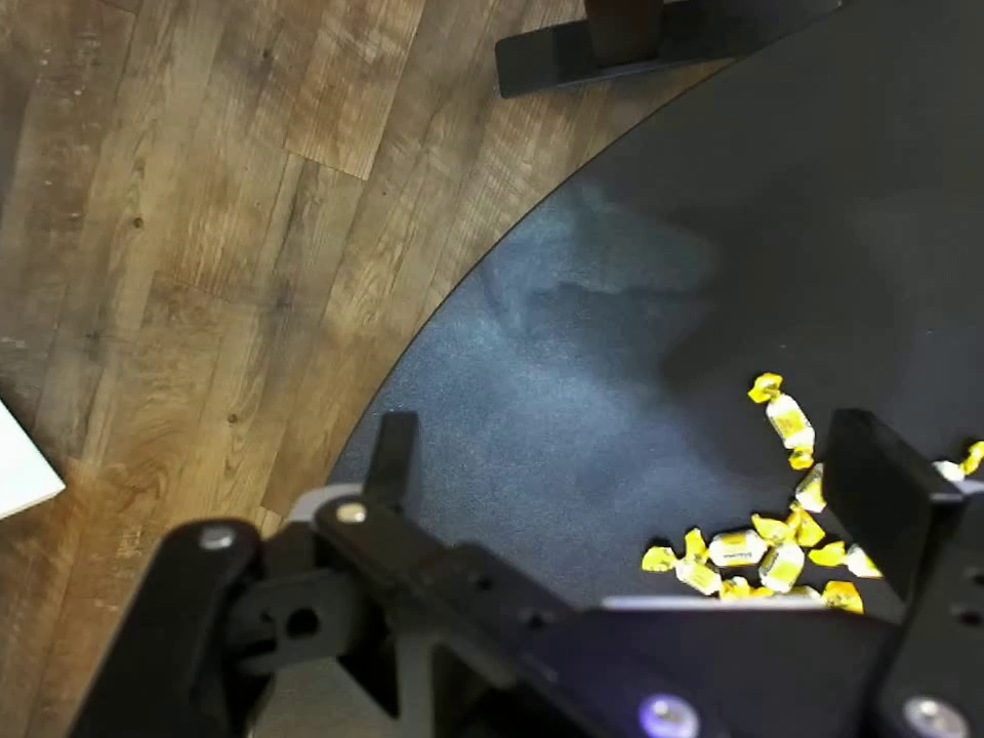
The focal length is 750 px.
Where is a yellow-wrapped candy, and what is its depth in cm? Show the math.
Position in the image: (786, 416)
Endpoints: (760, 376), (812, 462)
Size in pixels = √((812 − 760)² + (462 − 376)²) = 100 px
True size ≈ 5.2 cm
Distance = focal length × true size / size in pixels = 750 × 5.2 / 100 = 39.0 cm
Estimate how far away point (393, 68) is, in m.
1.247
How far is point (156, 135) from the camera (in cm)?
133.1
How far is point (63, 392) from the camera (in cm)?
144.9
